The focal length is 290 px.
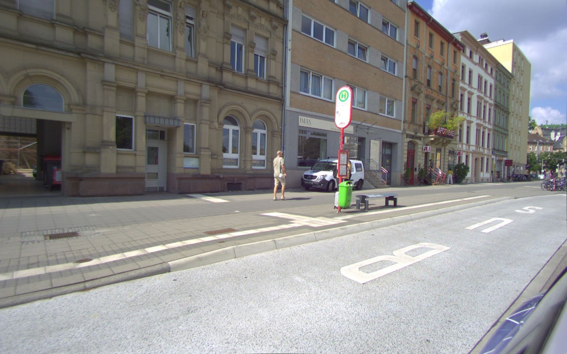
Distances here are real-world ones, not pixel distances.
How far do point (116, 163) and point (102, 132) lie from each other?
1145 millimetres

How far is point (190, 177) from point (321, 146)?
381 inches

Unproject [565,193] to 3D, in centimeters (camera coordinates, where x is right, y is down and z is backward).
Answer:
(1958, 132, -2010)

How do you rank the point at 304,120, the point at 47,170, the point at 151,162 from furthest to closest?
the point at 304,120 > the point at 151,162 > the point at 47,170

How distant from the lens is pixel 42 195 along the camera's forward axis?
1036cm

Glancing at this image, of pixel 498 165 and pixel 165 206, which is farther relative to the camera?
pixel 498 165

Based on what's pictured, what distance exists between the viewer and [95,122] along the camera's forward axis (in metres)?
10.4

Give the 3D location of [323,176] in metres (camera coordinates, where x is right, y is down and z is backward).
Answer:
(2.28, 0.16, -15.40)

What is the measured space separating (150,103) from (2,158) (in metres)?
32.8

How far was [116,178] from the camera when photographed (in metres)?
10.7

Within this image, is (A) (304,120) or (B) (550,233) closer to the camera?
(B) (550,233)

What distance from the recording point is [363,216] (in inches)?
303

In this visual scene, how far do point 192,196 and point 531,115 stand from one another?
7200 cm

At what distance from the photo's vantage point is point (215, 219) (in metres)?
7.15

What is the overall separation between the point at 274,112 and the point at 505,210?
11034 millimetres

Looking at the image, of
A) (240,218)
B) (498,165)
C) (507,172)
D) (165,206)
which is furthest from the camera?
(507,172)

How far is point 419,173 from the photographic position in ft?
89.0

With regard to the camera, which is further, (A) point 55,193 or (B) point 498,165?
(B) point 498,165

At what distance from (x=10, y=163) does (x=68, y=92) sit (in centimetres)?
2847

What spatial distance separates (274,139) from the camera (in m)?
16.2

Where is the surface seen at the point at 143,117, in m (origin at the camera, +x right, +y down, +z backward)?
(-5.27, -2.08, -11.32)

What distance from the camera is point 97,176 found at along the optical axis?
33.8ft

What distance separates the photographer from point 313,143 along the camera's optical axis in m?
26.1
